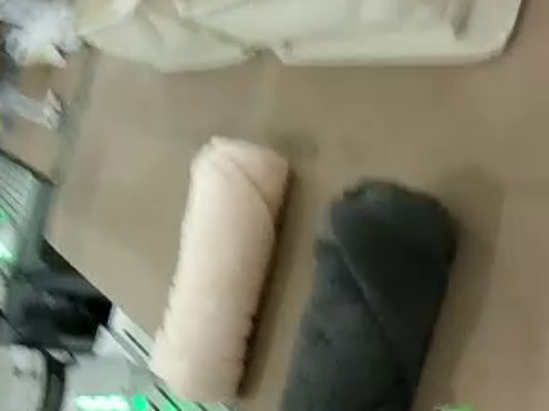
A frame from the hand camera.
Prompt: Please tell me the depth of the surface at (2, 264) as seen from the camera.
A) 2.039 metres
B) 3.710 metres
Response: A)

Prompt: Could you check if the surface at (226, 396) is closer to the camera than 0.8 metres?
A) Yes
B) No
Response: A)

